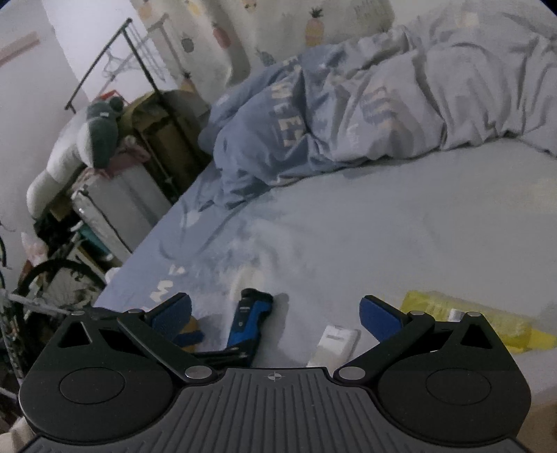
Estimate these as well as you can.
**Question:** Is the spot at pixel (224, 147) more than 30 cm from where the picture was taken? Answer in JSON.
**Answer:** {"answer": true}

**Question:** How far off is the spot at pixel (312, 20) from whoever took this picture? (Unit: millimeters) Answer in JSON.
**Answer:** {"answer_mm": 772}

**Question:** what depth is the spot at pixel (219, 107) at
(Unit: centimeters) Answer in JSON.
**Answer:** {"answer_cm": 102.3}

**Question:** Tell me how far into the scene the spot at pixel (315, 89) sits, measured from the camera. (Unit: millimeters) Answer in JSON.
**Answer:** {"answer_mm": 651}

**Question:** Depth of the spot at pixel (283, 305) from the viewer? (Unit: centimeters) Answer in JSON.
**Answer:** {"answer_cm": 38.9}

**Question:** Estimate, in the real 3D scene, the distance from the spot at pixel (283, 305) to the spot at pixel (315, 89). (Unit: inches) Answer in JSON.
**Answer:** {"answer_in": 23.1}

